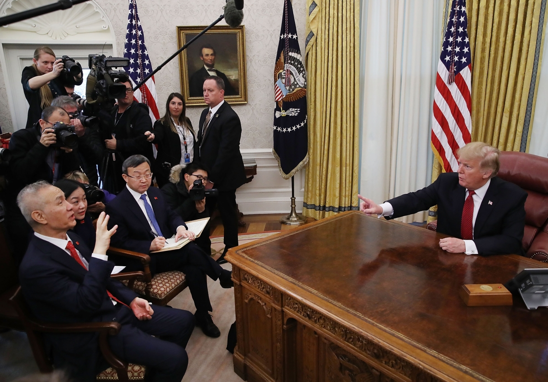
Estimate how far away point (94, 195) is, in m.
2.230
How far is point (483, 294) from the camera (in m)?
1.497
